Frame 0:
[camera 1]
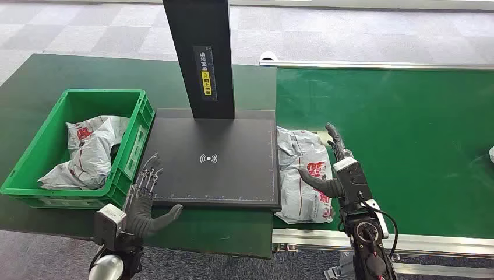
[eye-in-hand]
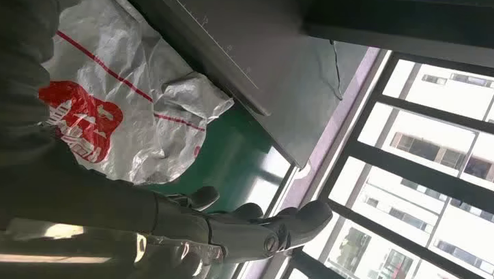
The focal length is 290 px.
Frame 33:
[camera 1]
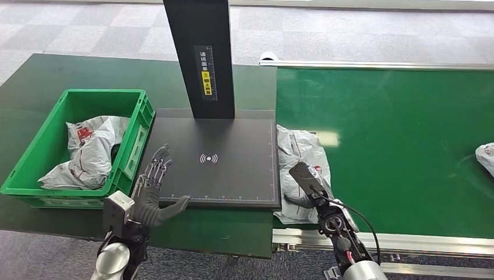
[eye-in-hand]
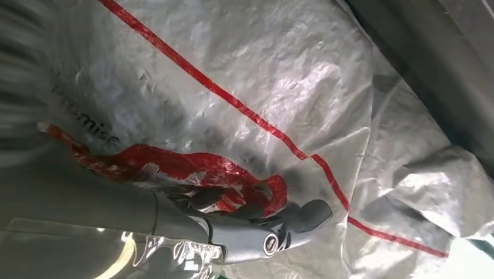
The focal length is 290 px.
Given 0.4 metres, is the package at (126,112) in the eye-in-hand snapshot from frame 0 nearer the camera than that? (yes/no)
yes
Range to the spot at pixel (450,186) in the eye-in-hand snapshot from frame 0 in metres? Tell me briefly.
2.59 metres from the camera.
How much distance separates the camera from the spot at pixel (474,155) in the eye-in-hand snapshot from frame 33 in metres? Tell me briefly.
I'd say 0.18 metres.
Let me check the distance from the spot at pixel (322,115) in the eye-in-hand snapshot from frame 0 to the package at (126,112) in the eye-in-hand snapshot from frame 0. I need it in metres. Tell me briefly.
I'd say 0.47 metres.
